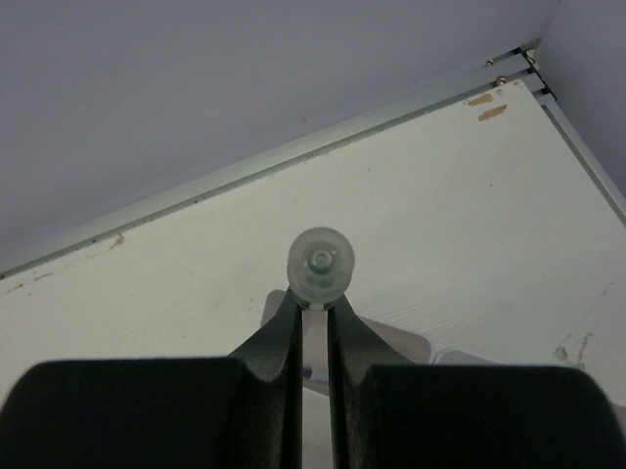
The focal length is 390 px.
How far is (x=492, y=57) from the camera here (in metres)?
0.421

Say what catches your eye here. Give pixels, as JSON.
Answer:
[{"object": "thin clear pen", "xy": [320, 264]}]

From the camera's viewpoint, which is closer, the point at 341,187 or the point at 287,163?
the point at 341,187

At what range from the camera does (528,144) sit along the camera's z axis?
14.58 inches

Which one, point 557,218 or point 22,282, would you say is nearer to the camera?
point 557,218

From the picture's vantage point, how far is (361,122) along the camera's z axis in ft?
1.350

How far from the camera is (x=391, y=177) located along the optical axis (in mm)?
377

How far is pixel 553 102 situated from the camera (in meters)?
0.401

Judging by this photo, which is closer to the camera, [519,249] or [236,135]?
[519,249]

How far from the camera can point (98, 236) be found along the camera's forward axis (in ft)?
1.312

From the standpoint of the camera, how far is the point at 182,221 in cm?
38.9

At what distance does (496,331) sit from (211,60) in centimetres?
31.8

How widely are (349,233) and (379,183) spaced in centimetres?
5.9

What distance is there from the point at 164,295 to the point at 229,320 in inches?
2.78

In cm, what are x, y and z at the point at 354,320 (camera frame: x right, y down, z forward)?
(0.9, 2.2, 10.6)

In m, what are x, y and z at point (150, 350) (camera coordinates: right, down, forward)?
(-0.156, 0.101, 0.350)

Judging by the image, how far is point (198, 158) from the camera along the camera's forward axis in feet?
1.294

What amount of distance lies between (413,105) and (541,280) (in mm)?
219
